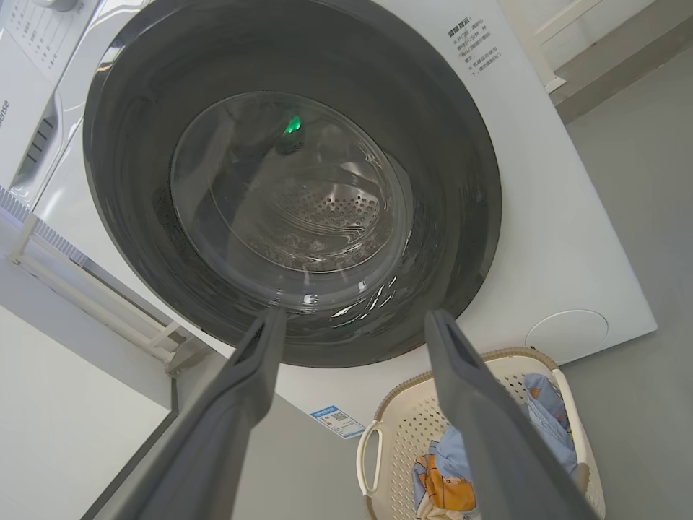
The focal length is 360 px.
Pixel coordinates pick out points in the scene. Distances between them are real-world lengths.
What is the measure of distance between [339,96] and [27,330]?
4.713 feet

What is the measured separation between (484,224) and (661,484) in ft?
1.118

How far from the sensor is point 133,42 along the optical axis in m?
0.297

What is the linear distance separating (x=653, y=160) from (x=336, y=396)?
0.749 m

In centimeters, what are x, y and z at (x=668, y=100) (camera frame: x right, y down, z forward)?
(70.5, -35.0, 75.7)

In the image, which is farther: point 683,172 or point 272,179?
point 683,172

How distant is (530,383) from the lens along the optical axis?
45.3 centimetres

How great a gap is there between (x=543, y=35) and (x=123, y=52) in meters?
1.025

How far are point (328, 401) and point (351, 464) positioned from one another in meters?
0.142

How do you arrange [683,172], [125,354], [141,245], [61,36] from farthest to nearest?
[125,354]
[683,172]
[141,245]
[61,36]

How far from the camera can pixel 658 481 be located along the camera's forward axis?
0.369 m

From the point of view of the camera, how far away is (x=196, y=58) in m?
0.303

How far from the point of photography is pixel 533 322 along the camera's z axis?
0.469m

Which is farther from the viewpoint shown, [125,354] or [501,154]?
[125,354]

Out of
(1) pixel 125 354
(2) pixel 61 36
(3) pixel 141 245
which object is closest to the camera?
(2) pixel 61 36

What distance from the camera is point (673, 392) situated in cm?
41.4

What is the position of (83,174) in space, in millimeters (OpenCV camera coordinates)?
(-313, -102, 413)

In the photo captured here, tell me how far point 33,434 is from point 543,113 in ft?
5.983

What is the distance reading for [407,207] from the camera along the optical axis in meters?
0.399

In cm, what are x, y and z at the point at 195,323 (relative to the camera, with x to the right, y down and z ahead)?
(-21.2, 8.9, 49.6)

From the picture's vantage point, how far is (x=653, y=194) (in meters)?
0.625

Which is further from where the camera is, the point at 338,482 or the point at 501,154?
the point at 338,482

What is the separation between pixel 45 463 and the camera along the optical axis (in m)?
1.308
